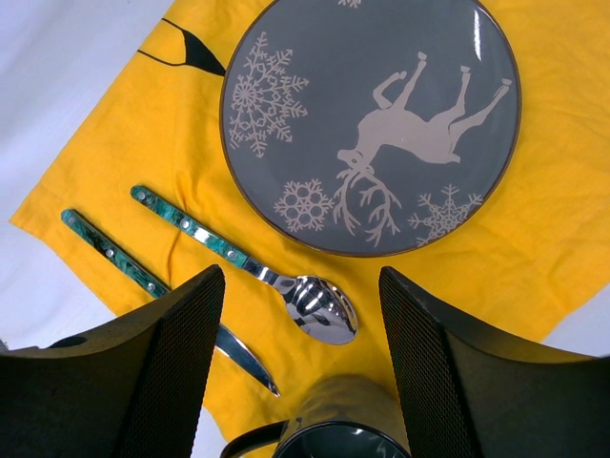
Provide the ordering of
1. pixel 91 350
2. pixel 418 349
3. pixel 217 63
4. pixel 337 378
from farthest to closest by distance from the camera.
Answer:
pixel 217 63 > pixel 337 378 > pixel 418 349 > pixel 91 350

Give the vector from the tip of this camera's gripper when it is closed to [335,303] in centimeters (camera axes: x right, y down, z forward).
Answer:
(2.3, 3.5, 11.4)

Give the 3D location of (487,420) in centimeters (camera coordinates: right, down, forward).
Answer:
(3.0, 3.2, 6.2)

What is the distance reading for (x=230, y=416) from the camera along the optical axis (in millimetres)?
290

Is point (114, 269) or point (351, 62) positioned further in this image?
point (114, 269)

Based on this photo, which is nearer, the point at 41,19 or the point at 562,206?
the point at 562,206

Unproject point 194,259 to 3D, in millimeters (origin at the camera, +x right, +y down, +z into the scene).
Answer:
(-89, 24, 299)

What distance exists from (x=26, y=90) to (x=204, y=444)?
0.34 metres

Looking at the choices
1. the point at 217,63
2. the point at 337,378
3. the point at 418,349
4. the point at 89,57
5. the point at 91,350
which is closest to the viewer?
the point at 91,350

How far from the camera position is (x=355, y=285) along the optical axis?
274mm

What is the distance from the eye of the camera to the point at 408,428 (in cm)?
10.7

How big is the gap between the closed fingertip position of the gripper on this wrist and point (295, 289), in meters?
0.13

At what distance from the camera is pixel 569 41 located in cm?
26.0

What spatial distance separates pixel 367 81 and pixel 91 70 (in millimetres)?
239

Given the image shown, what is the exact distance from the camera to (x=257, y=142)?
28.5cm

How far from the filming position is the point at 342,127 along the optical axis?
282mm

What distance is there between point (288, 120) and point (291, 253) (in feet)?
0.33

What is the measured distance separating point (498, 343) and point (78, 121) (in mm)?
362

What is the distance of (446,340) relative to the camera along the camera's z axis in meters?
0.08

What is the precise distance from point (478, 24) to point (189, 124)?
225mm

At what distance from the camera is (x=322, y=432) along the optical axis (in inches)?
9.75

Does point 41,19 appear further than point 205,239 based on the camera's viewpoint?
Yes

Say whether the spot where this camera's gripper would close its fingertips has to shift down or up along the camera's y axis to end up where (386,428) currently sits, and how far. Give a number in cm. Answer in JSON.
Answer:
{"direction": "down", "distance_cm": 9.1}

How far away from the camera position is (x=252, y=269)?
0.940ft

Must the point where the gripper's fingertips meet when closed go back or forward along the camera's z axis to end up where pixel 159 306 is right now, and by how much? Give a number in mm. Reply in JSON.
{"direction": "back", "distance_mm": 49}

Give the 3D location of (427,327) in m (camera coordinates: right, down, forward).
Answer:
(0.029, 0.024, 0.091)

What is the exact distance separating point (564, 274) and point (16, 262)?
44.2 centimetres
